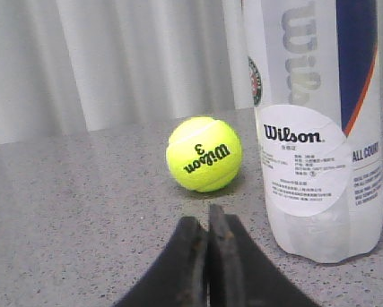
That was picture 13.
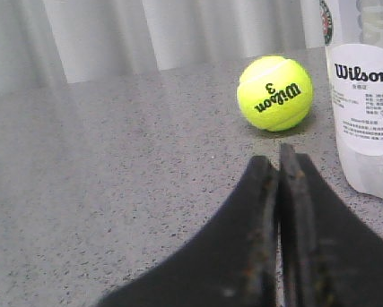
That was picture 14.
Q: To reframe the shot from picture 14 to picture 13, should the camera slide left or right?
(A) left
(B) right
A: (B)
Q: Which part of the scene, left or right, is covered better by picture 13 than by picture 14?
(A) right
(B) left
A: (A)
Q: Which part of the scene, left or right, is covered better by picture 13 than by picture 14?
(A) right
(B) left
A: (A)
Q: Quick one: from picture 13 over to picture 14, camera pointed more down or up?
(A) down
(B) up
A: (A)
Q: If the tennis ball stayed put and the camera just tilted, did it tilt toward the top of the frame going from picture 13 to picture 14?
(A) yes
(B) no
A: (B)
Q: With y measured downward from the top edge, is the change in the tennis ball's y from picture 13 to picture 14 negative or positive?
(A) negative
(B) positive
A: (A)
